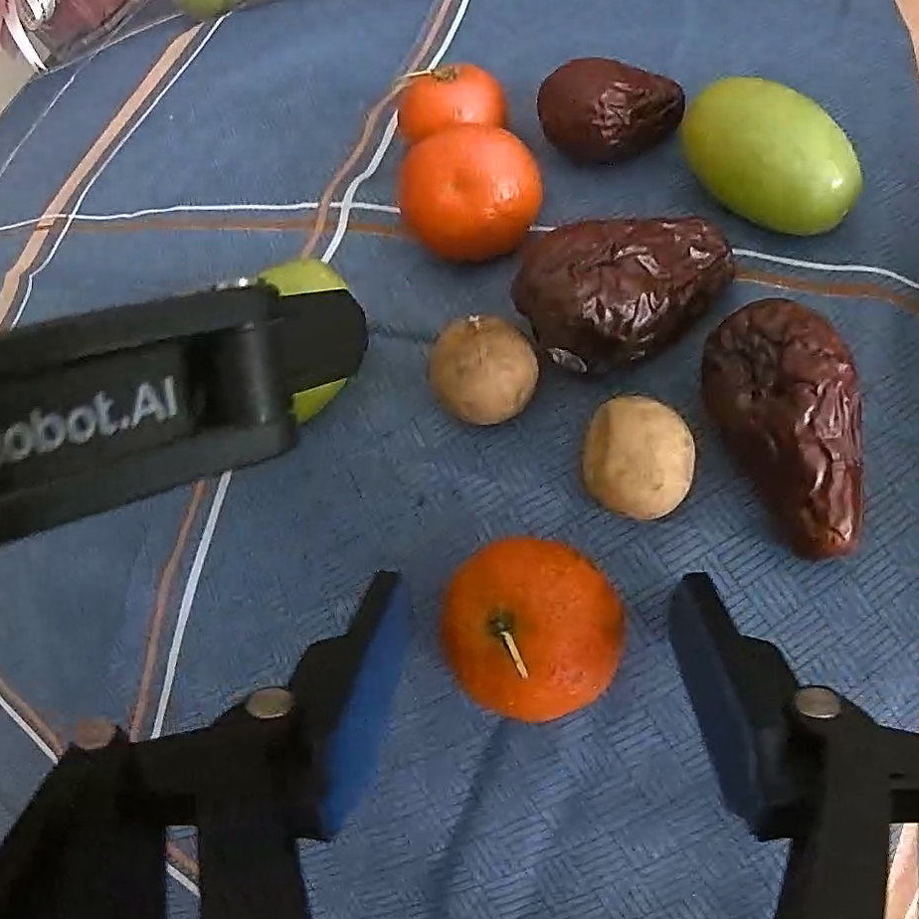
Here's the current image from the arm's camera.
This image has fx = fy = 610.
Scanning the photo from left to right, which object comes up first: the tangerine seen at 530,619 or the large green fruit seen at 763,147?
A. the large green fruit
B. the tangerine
B

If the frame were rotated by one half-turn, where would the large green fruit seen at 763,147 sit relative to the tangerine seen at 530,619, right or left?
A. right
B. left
B

